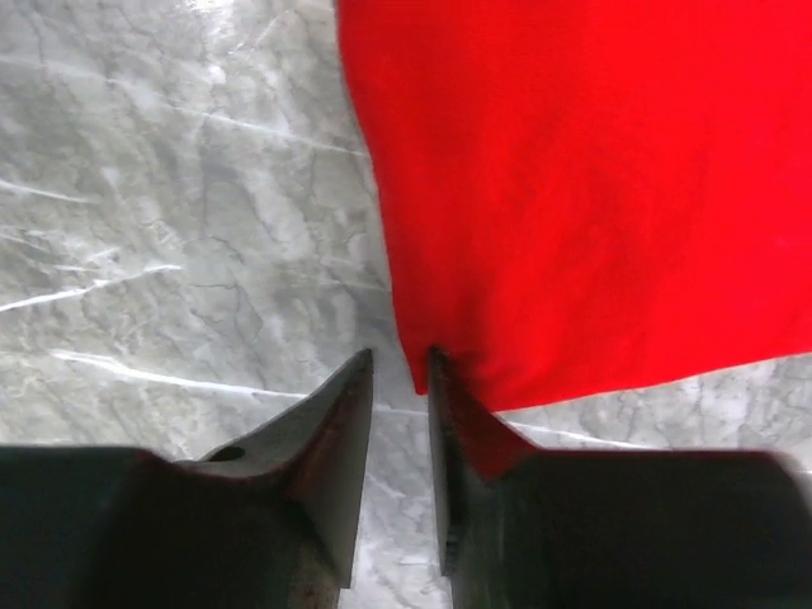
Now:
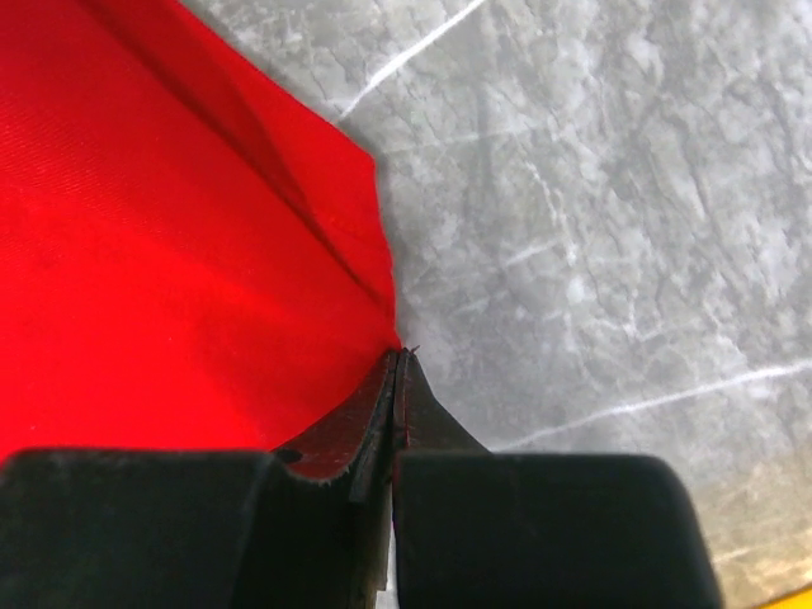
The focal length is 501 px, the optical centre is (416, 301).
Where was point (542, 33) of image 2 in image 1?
out of view
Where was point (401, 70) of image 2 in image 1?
out of view
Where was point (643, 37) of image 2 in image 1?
out of view
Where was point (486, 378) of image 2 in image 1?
out of view
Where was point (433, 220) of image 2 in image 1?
out of view
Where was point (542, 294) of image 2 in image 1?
out of view
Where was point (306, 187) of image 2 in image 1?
out of view
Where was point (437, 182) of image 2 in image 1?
out of view
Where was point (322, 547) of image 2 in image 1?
on the gripper
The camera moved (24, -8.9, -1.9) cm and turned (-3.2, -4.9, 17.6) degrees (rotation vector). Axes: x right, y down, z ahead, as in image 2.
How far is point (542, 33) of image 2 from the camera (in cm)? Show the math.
Same point in image 1: out of view, so can't triangulate
Estimated depth ≈ 12.1 cm
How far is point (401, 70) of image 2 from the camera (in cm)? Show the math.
Same point in image 1: out of view, so can't triangulate
Estimated depth ≈ 12.1 cm
